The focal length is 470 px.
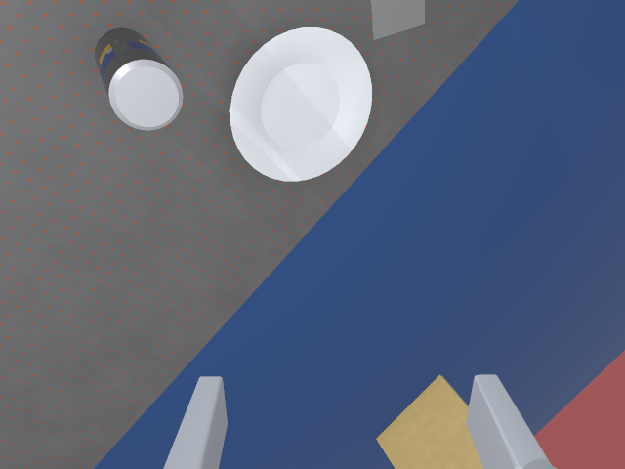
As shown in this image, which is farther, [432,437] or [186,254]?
[432,437]

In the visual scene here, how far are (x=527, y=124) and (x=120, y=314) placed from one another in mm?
1887

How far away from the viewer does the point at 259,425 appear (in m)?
2.258

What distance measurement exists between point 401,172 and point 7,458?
1.503 m

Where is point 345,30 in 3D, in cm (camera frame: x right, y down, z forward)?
(3.7, -23.0, 53.5)

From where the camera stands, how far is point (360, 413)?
8.540 ft

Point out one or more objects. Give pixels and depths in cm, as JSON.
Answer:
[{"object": "can", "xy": [137, 80], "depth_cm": 34.3}, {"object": "plate", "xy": [301, 104], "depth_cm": 55.4}]

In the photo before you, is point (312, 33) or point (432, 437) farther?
point (432, 437)

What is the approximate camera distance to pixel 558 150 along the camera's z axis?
2.169m

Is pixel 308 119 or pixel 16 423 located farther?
pixel 16 423

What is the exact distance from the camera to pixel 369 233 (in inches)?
75.42

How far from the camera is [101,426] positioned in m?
0.683

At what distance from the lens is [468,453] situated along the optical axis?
2.465m

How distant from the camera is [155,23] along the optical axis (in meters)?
0.450

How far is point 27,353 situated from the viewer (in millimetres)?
571

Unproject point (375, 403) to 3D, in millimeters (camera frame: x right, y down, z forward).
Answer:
(346, 926, 2612)

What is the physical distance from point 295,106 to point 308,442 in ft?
7.647

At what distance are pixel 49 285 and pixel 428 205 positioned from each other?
5.417ft
